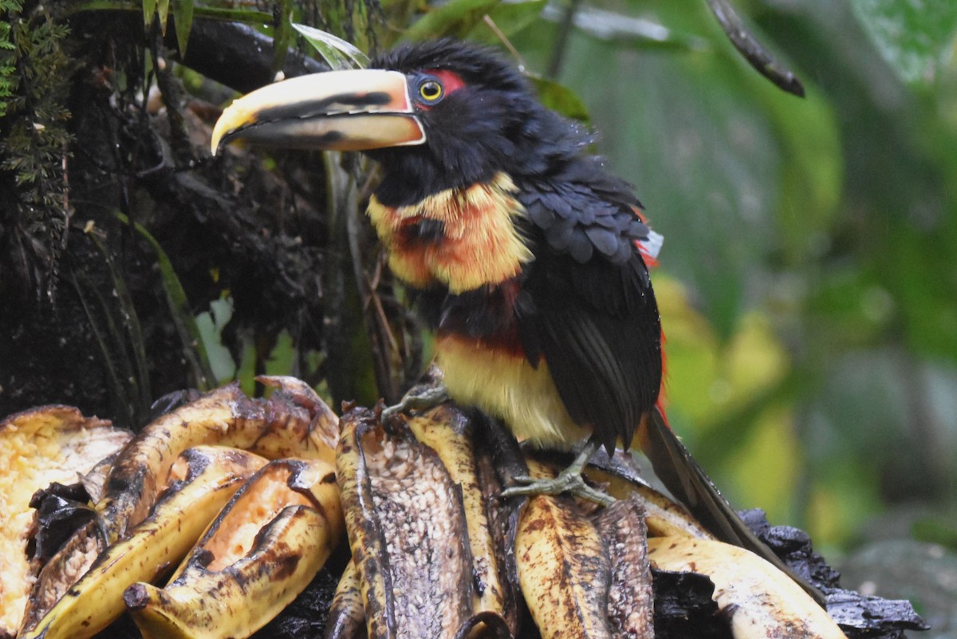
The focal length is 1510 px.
Compared to 60 millimeters, is the bird at (506, 253) wider? Yes.
The bird at (506, 253) — depth? A rough figure will do. 749 millimeters.
